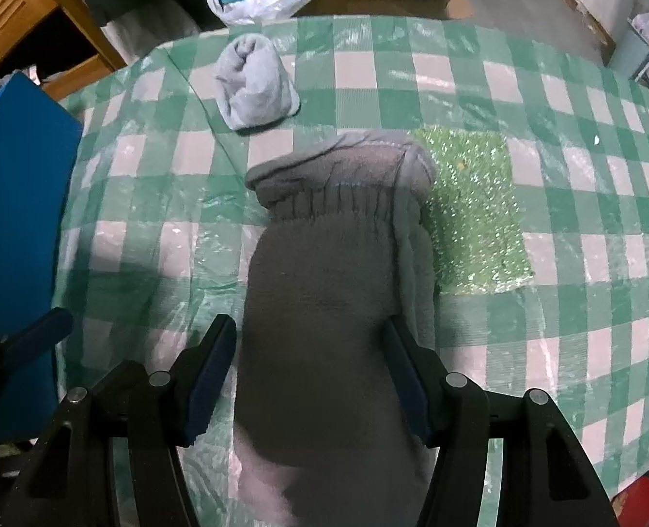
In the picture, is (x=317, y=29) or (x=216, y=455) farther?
(x=317, y=29)

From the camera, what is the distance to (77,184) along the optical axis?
198 mm

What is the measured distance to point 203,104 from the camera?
18.6 cm

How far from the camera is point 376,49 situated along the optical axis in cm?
18.0

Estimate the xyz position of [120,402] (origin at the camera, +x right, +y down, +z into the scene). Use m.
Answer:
(-0.059, 0.042, 0.066)

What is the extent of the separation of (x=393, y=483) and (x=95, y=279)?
0.688ft

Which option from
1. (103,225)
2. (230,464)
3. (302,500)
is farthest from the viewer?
(103,225)

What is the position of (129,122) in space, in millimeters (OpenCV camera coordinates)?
(-153, -110, 179)

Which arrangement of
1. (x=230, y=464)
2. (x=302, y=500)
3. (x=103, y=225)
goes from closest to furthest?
(x=302, y=500) < (x=230, y=464) < (x=103, y=225)

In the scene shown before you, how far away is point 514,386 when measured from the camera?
14.5cm

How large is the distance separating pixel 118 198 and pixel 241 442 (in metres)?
0.175

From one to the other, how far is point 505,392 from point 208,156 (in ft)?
0.800

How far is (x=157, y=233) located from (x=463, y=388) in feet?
0.606

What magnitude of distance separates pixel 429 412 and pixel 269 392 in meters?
0.069

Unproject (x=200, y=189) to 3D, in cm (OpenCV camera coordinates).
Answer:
(-8.0, -4.8, 17.8)

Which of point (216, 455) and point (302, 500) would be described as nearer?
point (302, 500)

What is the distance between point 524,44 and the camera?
16.1cm

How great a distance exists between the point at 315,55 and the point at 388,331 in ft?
0.652

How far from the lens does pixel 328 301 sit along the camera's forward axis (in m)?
0.118

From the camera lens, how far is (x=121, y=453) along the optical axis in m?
0.139

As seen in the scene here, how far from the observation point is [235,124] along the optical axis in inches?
6.53

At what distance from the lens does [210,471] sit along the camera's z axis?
0.141 metres
